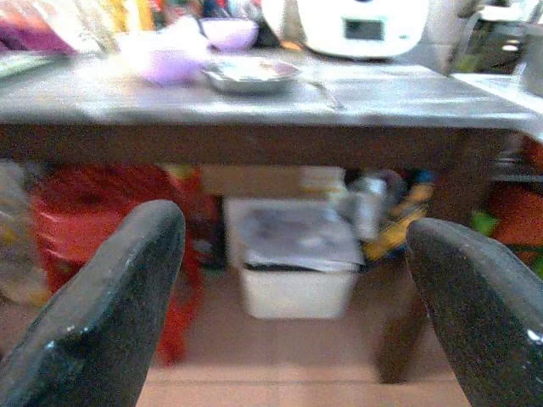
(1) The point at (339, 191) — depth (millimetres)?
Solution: Looks like 1024 mm.
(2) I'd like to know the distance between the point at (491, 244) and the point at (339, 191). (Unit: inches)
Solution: roughly 37.8 in
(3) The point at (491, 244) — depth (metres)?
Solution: It's roughly 0.078 m from the lens.
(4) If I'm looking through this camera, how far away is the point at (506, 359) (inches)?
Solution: Around 2.5 in.
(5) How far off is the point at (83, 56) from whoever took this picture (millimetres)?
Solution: Close to 705 mm.
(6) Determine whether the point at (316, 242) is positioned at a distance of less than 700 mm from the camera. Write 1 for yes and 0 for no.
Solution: 0
